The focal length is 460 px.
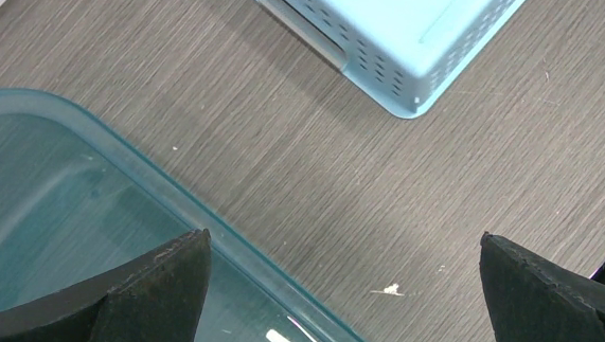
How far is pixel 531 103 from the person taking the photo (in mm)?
314

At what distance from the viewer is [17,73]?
0.372m

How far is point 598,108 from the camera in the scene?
0.307m

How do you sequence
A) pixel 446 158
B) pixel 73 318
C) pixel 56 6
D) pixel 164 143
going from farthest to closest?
pixel 56 6
pixel 164 143
pixel 446 158
pixel 73 318

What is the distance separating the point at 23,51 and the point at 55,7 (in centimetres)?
4.1

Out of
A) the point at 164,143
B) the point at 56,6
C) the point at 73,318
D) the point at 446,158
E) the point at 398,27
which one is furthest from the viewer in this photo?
the point at 56,6

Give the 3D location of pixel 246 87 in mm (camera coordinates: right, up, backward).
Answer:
(-40, 61, -346)

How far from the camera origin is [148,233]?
1.131 ft

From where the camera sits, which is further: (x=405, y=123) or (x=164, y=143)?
(x=164, y=143)

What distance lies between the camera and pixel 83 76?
0.365m

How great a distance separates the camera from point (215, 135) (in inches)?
13.60

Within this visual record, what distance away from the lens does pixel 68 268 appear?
350 millimetres

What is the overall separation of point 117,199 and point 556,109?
326mm

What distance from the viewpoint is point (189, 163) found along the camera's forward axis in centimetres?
34.6

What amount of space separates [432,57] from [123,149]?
0.181 metres

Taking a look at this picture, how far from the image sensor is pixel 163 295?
0.378 feet

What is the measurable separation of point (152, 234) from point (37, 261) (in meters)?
0.088

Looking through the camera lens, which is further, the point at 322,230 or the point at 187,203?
the point at 322,230

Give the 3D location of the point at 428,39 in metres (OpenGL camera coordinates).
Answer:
(0.069, 0.072, -0.246)

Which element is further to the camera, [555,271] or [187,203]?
[187,203]

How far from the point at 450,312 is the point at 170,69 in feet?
0.889

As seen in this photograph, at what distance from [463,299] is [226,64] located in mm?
242

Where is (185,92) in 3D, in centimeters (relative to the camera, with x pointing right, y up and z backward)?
(-8.5, 5.8, -35.2)
